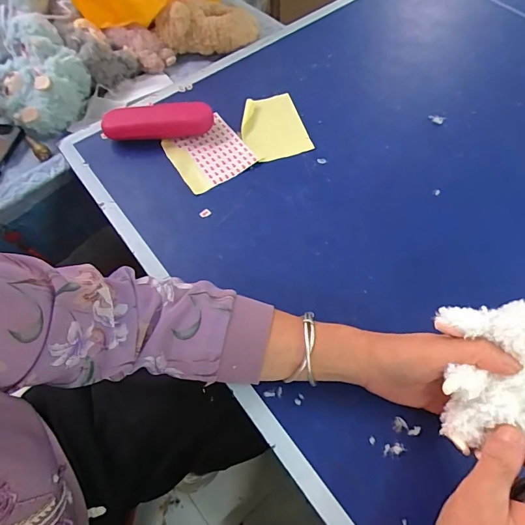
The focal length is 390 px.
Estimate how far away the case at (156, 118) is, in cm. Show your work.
Edge pixels: (100, 125), (213, 118)
Physical size ≈ 15.9 cm
Apparent size = √((213 − 100)² + (125 − 118)²) = 113 px
Distance from the camera = focal length × physical size / apparent size = 390 × 15.9 / 113 = 54.9 cm
